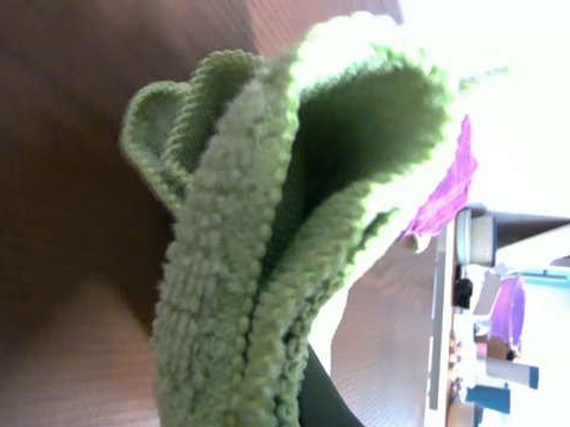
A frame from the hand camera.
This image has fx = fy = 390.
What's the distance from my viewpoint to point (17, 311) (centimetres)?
Looking through the camera, point (17, 311) is about 9.1 cm away.
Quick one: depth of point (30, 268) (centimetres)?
Seen from the camera, point (30, 268) lies at a depth of 9.4 cm.
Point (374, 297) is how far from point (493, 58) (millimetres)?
The actual distance between point (493, 58) and point (374, 297) is close to 455 mm.
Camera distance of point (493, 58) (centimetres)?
The range from the camera to point (493, 58) is 61.7 cm.
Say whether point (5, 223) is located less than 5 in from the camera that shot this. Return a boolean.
true
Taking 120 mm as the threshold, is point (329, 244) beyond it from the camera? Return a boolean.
false
